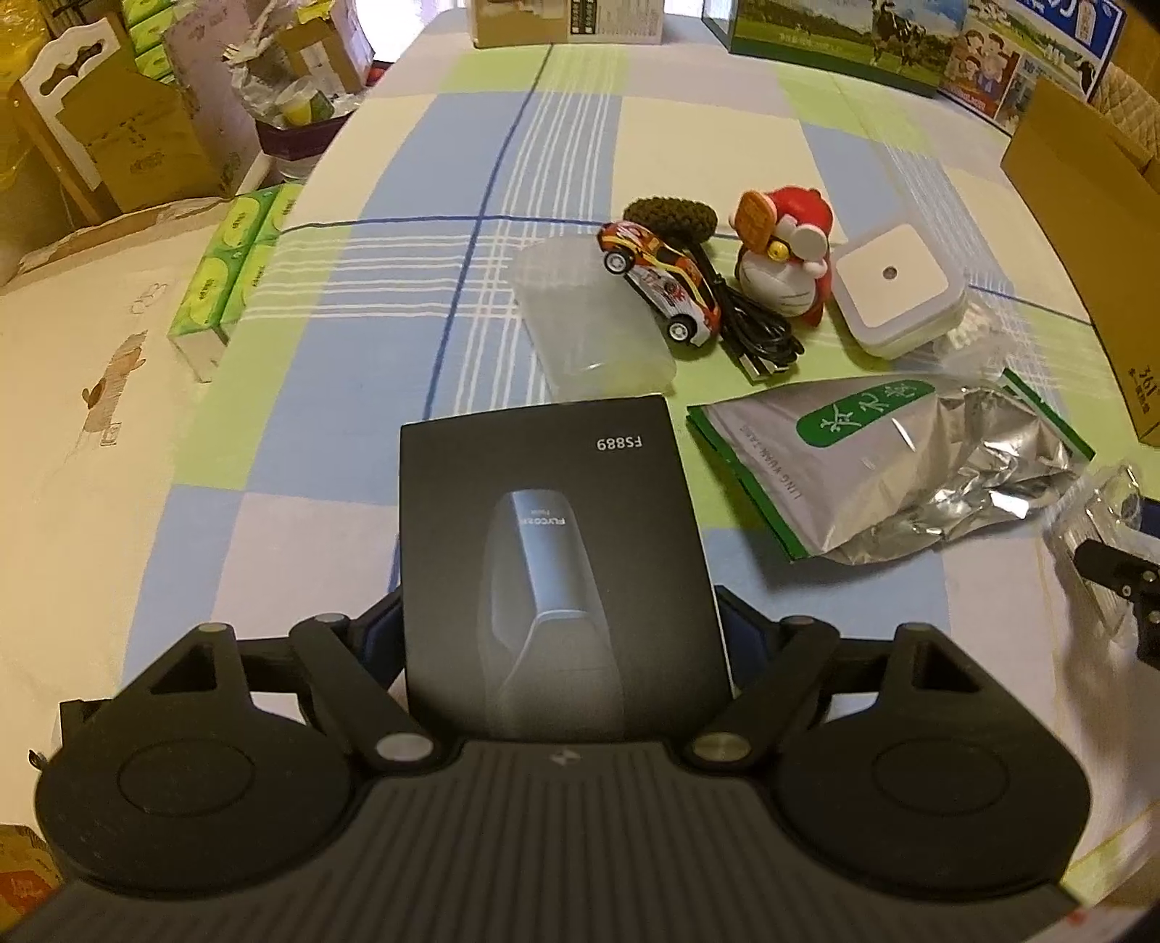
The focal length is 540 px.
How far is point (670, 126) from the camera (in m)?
0.328
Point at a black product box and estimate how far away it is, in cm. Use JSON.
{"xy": [562, 607], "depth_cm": 12.1}
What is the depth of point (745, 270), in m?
0.225
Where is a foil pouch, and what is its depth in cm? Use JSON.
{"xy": [863, 469], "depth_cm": 16.2}
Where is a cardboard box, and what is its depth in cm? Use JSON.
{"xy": [497, 21], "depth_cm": 37.1}
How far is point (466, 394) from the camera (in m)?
0.223
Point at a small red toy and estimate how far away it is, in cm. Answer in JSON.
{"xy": [783, 227], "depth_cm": 19.4}
